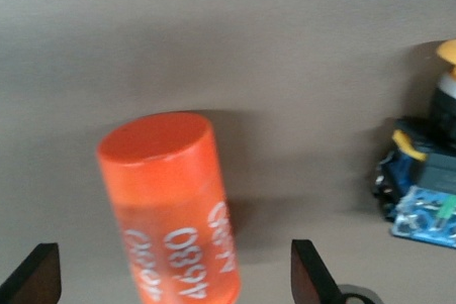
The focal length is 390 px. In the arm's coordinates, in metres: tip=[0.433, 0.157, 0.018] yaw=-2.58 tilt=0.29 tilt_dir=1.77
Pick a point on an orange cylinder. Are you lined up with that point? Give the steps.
Orange cylinder: at (160, 166)
Spot straight below the gripper: (177, 250)
Gap right in the image ≈ -0.004 m
Gap up in the image ≈ 0.045 m
Image right, in the arm's axes = (cos(yaw), sin(yaw)) = (cos(-2.58), sin(-2.58)) = (-0.846, -0.533)
Image up, in the arm's axes = (-sin(yaw), cos(yaw)) = (0.533, -0.846)
Move = gap right · image right + gap up · image up = -0.004 · (-0.846, -0.533) + 0.045 · (0.533, -0.846) = (0.027, -0.036) m
New position = tip + move = (0.433, 0.157) + (0.027, -0.036) = (0.460, 0.121) m
Length of the move = √(0.027² + (-0.036)²) = 0.045 m
Lined up (within 0.02 m)? 0.045 ≥ 0.02, so no
